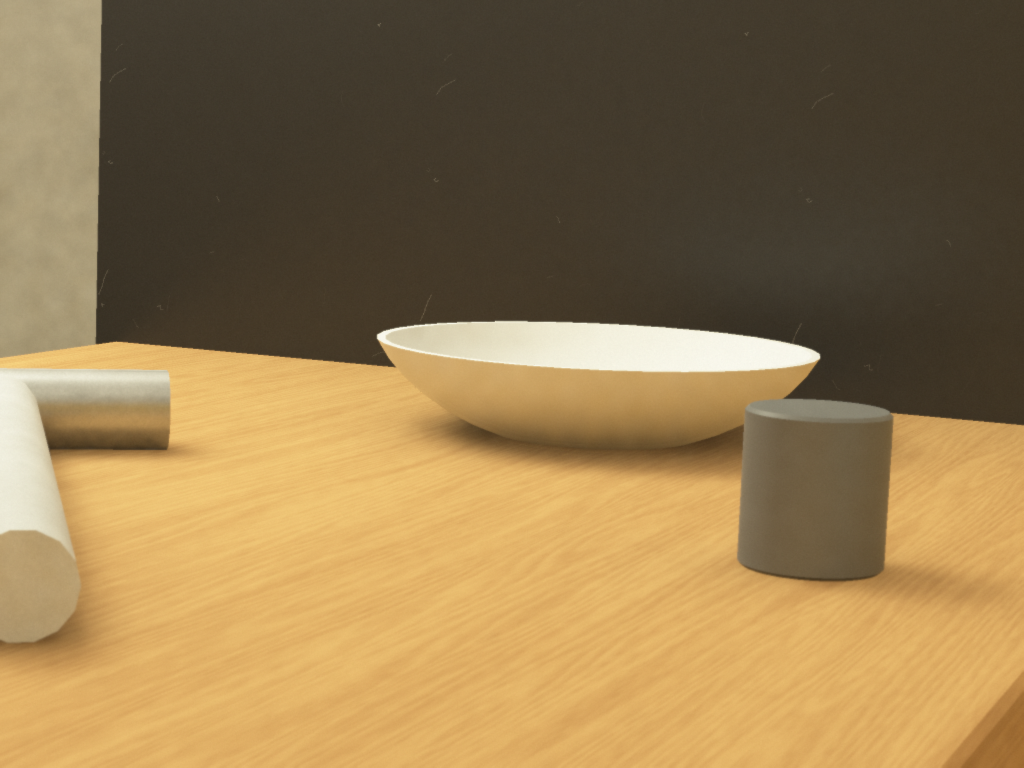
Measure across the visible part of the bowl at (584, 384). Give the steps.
Actual size ≈ 13.7 cm
Edges: (406, 378), (789, 393)
Apparent size = √((789 - 406)² + (393 - 378)²) = 383 px
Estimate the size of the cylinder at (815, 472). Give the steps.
Actual size ≈ 5.0 cm
Edges: (810, 580), (820, 400)
Apparent size = √((820 - 810)² + (580 - 400)²) = 180 px
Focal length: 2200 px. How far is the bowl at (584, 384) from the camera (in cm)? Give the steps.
Depth = focal length × actual size / apparent size = 2200 × 13.7 / 383 = 78.7 cm
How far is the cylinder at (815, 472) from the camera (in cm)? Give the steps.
Depth = focal length × actual size / apparent size = 2200 × 5.0 / 180 = 61.1 cm
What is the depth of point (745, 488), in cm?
58.3
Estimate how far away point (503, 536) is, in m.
0.615
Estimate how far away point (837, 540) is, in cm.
57.0
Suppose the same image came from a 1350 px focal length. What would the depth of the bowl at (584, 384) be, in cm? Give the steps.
Depth = focal length × actual size / apparent size = 1350 × 13.7 / 383 = 48.3 cm
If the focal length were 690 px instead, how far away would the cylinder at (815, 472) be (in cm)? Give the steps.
Depth = focal length × actual size / apparent size = 690 × 5.0 / 180 = 19.2 cm
